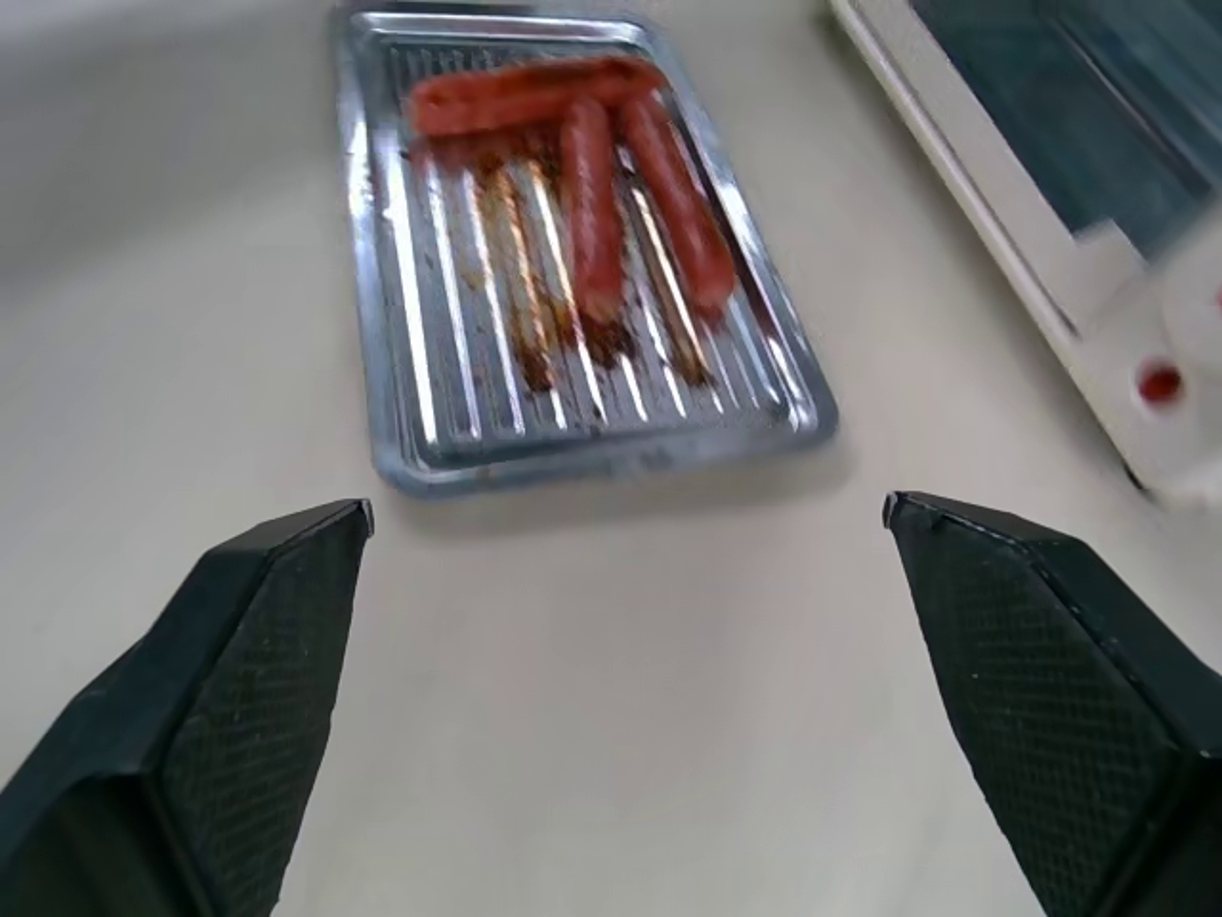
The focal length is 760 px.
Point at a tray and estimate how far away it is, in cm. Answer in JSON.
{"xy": [489, 386], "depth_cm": 22.5}
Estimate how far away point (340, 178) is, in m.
0.26
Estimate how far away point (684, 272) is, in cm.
25.8
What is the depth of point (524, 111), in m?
0.27
